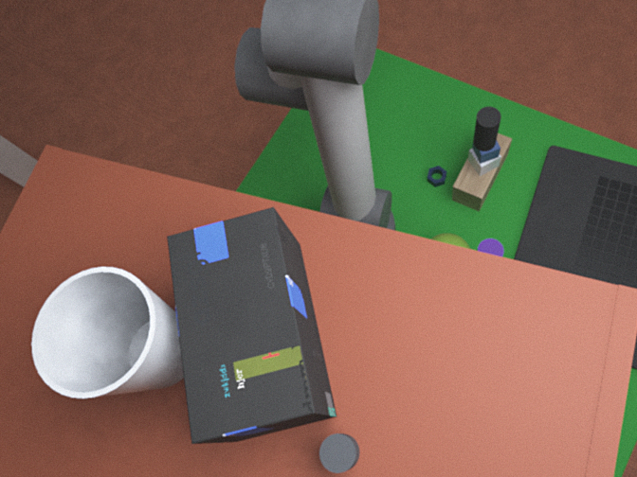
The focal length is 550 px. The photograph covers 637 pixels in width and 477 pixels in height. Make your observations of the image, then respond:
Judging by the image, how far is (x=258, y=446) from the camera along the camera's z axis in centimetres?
36.9

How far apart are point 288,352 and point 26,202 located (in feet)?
0.962

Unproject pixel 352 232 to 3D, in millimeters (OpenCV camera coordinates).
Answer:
(25, -5, 406)

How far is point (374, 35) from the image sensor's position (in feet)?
1.930

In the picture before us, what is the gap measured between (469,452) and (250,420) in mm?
142

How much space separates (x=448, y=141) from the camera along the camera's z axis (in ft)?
3.355

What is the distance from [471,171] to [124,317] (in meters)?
0.691

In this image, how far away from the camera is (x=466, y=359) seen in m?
0.361

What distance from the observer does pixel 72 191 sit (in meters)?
0.466

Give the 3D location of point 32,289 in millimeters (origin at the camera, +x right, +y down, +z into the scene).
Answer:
(-222, 40, 443)

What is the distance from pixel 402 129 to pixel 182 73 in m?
1.186

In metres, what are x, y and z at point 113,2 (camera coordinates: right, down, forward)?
(-0.783, -0.905, 2.154)

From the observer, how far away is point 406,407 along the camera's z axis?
1.176 feet

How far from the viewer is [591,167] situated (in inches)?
37.01

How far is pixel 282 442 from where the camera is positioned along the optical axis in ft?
1.203

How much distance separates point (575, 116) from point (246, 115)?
1.045 metres

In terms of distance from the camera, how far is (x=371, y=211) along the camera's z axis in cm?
85.9
